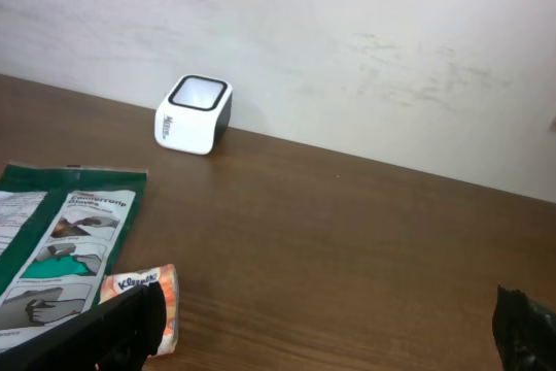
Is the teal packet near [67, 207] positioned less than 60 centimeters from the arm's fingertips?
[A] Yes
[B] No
A
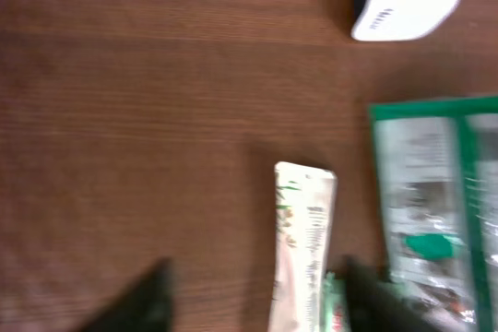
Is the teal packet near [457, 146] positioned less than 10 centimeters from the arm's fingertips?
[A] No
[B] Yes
A
